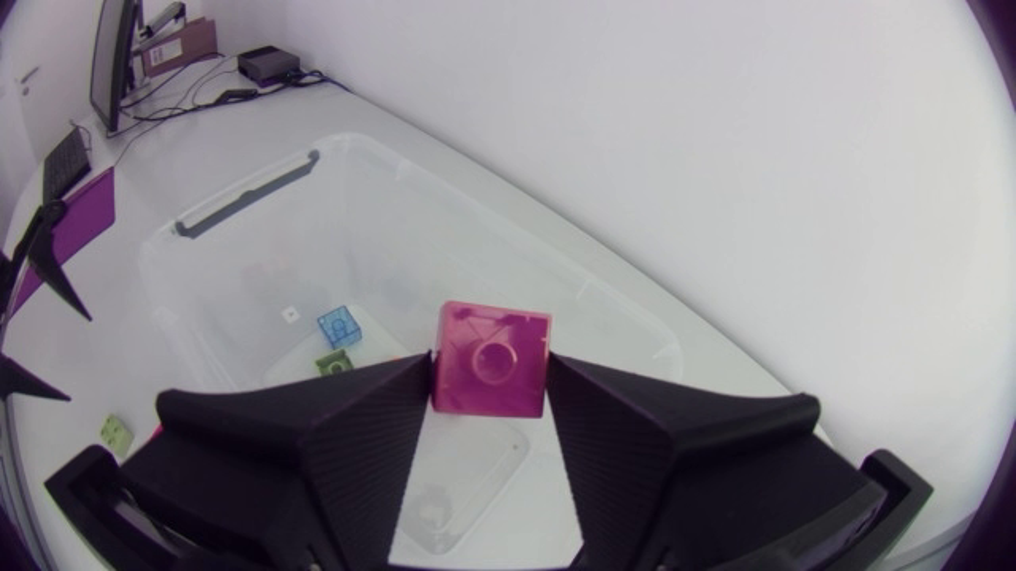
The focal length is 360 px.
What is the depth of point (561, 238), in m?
0.489
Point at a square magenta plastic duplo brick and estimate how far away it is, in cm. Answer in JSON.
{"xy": [492, 338], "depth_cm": 12.1}
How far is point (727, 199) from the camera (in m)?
0.360
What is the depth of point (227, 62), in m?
0.807
